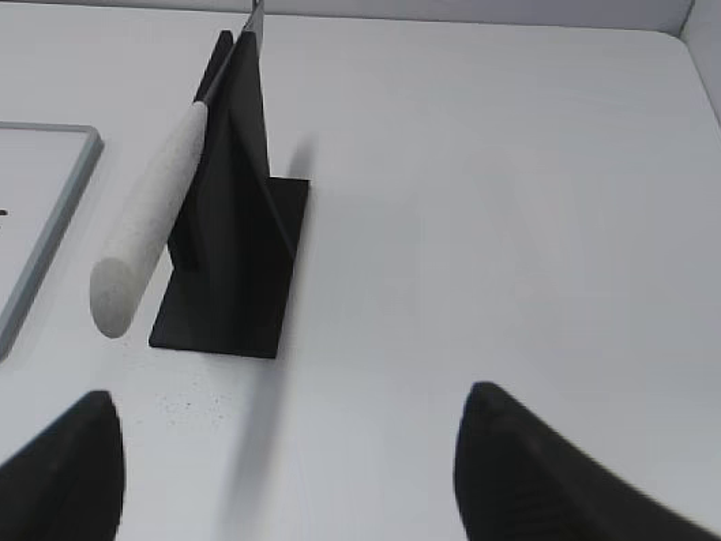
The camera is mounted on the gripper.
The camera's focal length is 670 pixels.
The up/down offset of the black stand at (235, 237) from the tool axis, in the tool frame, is 5.3 centimeters down.
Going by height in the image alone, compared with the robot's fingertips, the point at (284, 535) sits lower.
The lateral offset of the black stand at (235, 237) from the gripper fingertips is 2.9 centimeters left.
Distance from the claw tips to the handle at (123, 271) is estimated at 14.6 centimeters.
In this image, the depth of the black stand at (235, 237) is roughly 38.6 centimeters.
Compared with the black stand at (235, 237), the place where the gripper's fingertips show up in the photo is lower.
